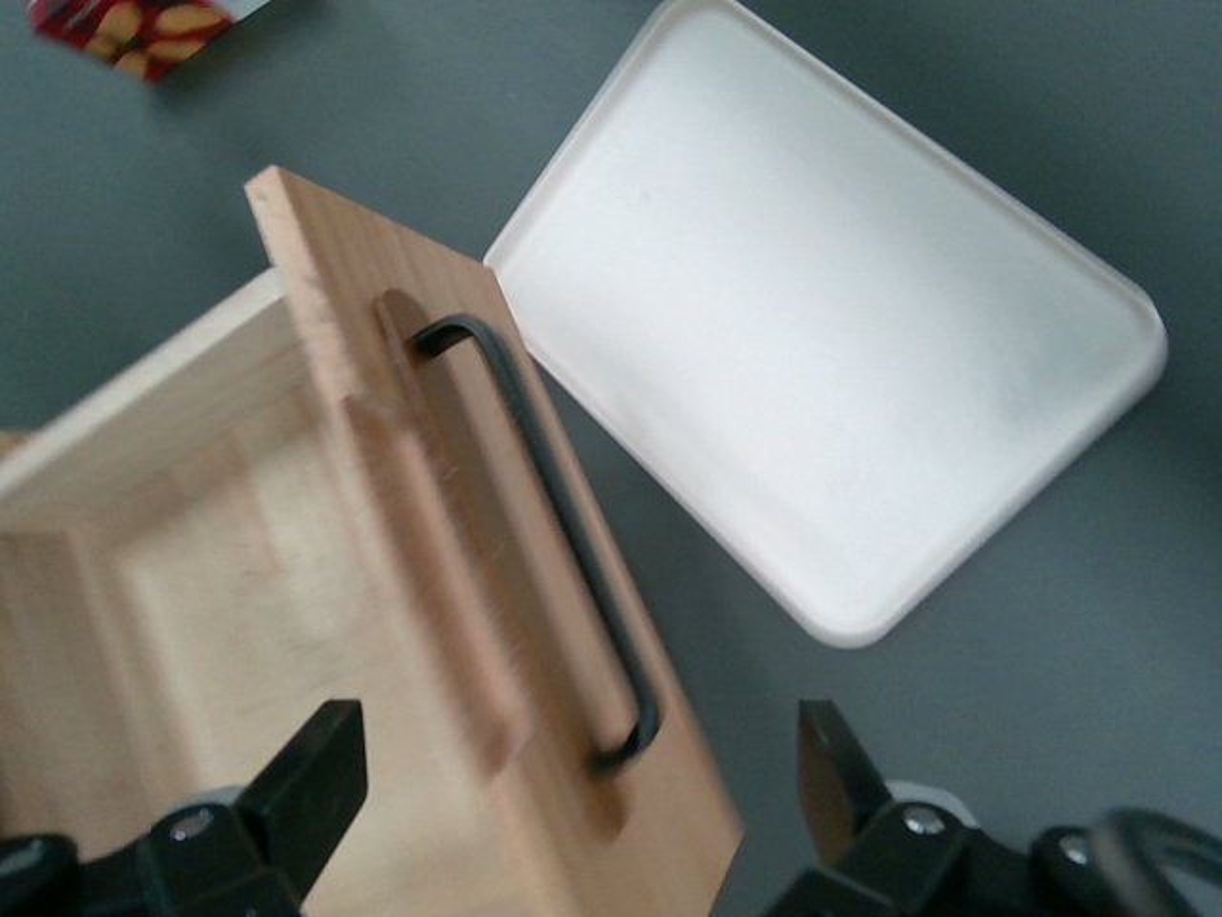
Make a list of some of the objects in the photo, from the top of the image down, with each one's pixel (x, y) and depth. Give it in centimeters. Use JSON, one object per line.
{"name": "white plastic tray", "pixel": [842, 348], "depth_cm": 46.6}
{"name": "wooden drawer", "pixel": [293, 503], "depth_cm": 35.6}

